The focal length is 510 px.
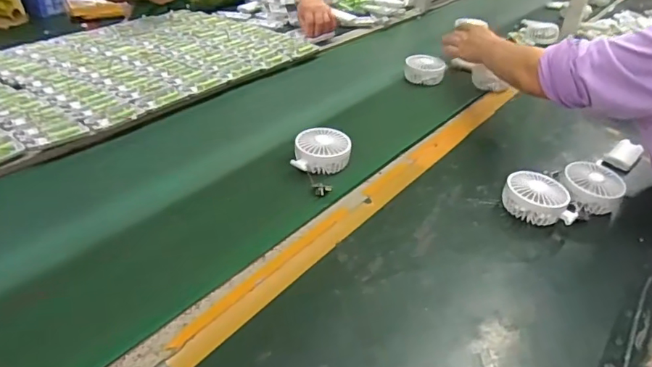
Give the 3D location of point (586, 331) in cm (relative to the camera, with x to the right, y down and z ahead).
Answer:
(29.7, 16.9, 57.9)

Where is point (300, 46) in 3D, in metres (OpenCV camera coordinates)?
(-0.060, -0.326, 1.212)

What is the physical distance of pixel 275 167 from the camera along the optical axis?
779 millimetres

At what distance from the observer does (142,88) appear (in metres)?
0.967

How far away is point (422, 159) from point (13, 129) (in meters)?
0.658

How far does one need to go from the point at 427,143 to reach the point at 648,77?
0.339 metres

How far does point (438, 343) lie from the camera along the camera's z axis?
21.86 inches

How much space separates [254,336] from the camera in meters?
0.537

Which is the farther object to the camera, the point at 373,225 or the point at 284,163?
the point at 284,163

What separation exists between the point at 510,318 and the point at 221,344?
1.062 feet

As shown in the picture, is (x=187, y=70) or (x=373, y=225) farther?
(x=187, y=70)

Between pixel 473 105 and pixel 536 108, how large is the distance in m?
0.122

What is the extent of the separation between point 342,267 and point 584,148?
544mm

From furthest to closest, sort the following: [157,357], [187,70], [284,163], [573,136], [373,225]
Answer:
[187,70] > [573,136] > [284,163] > [373,225] > [157,357]

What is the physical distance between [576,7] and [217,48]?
949 millimetres

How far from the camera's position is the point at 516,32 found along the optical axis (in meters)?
1.431

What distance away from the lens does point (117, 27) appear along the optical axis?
122.9cm

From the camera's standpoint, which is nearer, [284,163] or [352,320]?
[352,320]

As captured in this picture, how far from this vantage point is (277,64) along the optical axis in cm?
113.4

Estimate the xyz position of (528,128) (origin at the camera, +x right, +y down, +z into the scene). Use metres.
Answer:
(0.381, -0.103, 0.953)

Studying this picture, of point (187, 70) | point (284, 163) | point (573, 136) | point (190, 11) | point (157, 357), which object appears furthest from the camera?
point (190, 11)

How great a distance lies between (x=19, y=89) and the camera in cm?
93.7

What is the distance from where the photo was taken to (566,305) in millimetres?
611
